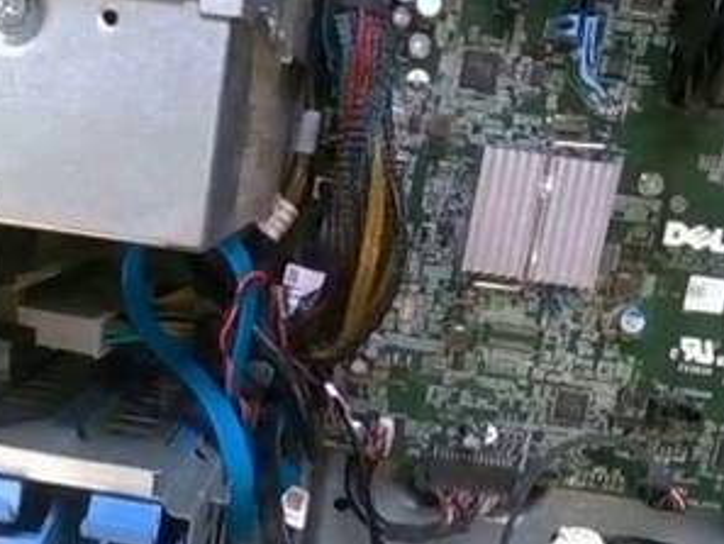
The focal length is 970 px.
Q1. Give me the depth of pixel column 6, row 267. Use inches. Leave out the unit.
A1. 9.0

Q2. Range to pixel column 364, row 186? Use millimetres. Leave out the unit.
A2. 249

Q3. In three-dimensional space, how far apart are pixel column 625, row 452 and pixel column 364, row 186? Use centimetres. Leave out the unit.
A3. 15.5

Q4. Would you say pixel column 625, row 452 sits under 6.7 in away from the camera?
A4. no

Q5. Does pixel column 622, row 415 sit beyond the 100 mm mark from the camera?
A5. yes

